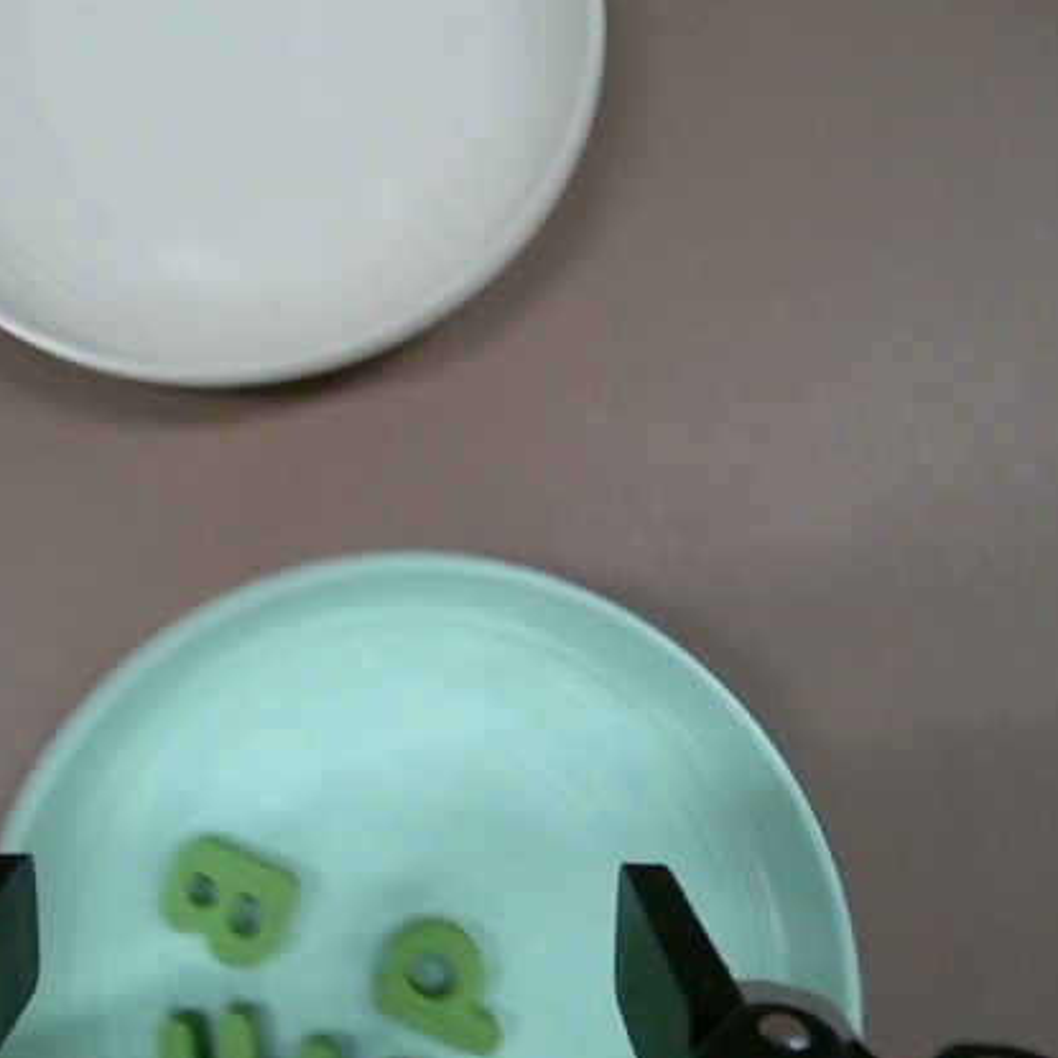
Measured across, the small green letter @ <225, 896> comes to 3 cm.
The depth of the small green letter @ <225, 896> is 23 cm.
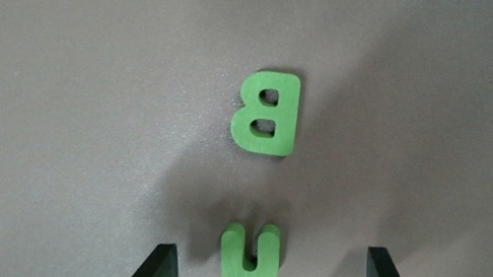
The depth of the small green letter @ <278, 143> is 15 cm.
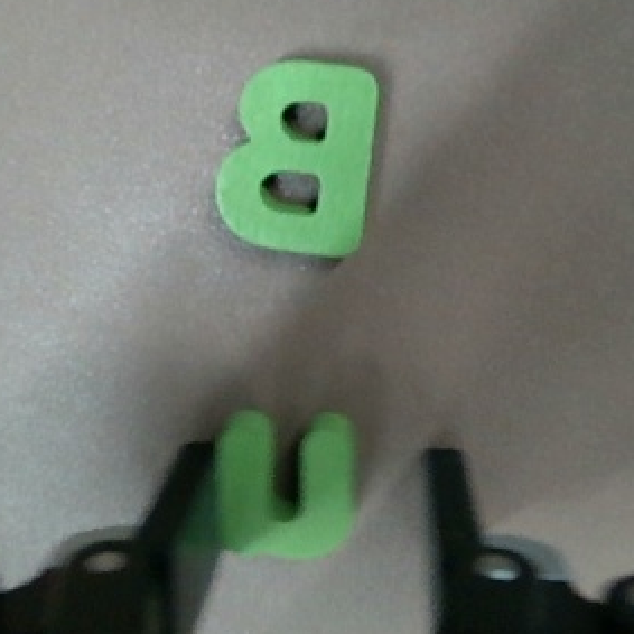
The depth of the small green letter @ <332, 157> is 14 cm.
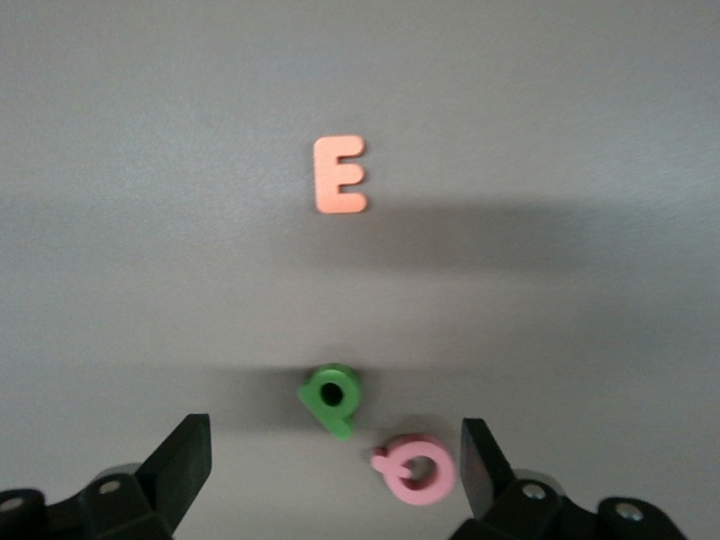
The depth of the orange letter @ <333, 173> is 18 cm.
